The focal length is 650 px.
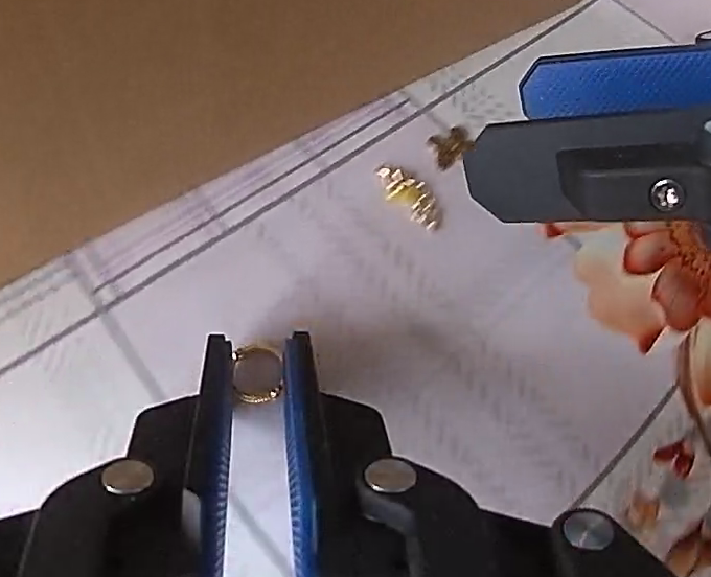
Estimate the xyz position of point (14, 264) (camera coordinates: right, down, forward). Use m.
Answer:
(-0.077, -0.004, 0.130)

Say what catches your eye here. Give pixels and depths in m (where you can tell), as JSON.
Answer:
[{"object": "small gold flower charm", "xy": [449, 145], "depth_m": 0.165}, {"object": "gold brooch", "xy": [409, 193], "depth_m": 0.157}, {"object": "small gold ring", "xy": [256, 374]}]

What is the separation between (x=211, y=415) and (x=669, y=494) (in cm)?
10.0

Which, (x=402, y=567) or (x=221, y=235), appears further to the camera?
(x=221, y=235)

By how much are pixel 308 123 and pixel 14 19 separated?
87mm

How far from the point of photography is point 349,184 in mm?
157

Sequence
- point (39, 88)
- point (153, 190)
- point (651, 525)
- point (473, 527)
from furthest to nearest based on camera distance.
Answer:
point (153, 190), point (651, 525), point (39, 88), point (473, 527)

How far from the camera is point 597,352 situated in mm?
140

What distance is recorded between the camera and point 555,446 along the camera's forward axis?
130mm

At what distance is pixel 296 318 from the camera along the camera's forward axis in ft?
0.457

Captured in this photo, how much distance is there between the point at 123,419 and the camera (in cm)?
12.4

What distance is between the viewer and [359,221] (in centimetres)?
15.2

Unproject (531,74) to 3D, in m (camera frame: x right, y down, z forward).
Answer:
(0.042, -0.048, 0.139)

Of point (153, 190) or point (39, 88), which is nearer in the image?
point (39, 88)

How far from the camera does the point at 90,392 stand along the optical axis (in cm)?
12.6

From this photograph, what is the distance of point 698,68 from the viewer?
0.118 meters

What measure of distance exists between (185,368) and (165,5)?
73 millimetres

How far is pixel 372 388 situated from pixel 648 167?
2.80 inches
